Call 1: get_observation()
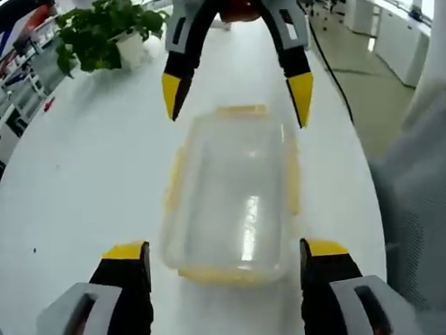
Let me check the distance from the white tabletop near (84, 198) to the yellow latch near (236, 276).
28.0 cm
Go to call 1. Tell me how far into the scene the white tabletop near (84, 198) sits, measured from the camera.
27.0 cm
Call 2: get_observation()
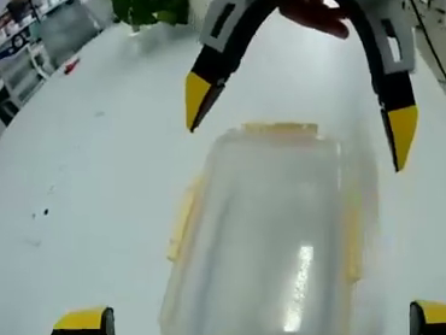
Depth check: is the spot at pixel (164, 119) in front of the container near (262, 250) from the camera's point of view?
No
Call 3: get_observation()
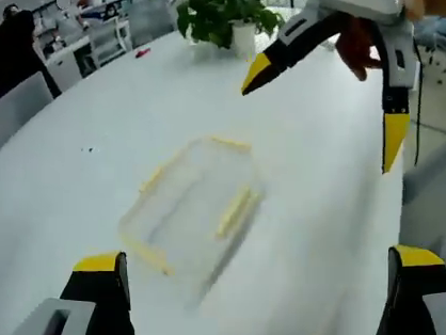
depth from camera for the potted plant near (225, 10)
56.8 cm
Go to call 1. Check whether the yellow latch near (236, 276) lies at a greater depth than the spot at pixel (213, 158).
No
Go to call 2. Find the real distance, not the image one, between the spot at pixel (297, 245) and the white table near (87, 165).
32.6 cm
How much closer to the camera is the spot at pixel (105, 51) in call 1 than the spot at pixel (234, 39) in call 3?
26.7 cm
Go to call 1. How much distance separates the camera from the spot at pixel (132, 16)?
36.1 cm
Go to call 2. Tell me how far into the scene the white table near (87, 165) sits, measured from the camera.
36.3 cm
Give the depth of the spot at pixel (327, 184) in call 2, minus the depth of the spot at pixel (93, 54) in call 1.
-12.8 cm
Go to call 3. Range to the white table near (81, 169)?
42.5 cm
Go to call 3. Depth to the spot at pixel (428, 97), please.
162.8 cm
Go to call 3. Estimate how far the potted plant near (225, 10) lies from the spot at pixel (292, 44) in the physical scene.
52.3 cm
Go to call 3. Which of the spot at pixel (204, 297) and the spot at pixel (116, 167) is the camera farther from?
The spot at pixel (116, 167)
